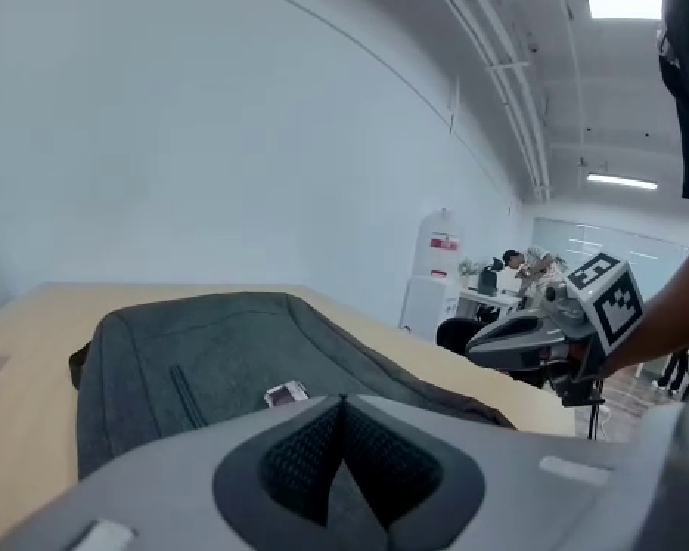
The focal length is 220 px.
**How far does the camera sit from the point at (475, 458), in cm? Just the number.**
4.6

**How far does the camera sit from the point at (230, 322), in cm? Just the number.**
24.8

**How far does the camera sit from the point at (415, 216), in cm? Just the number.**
145.5

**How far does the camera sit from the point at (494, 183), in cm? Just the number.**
243.7

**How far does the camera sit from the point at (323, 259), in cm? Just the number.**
105.5

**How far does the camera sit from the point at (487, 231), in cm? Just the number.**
248.3

